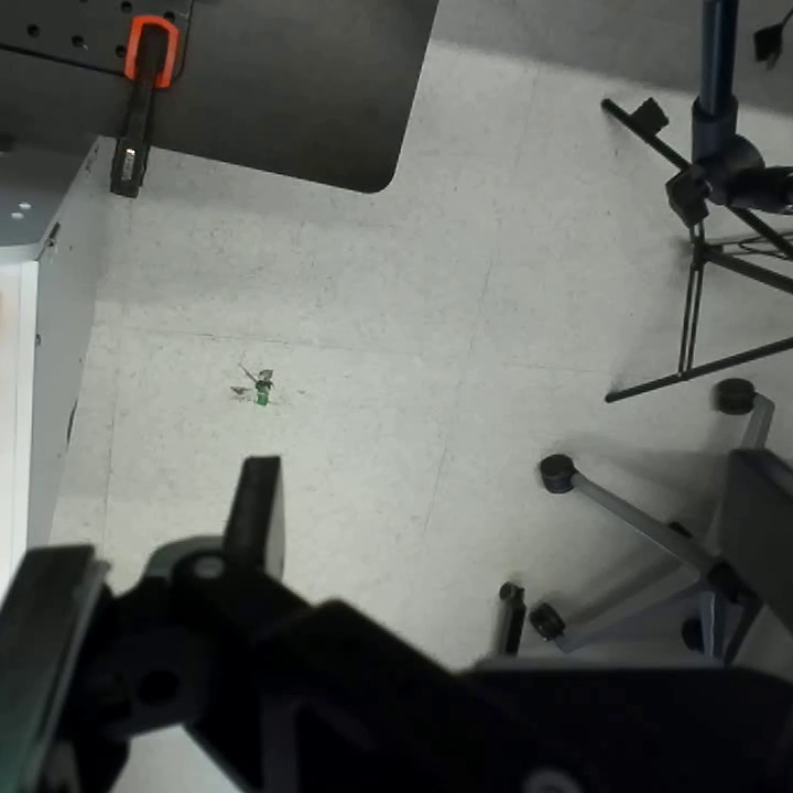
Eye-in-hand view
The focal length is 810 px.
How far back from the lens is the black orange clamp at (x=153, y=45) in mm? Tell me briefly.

Maybe 480 mm.

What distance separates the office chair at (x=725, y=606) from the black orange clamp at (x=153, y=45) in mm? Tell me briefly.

approx 1386 mm

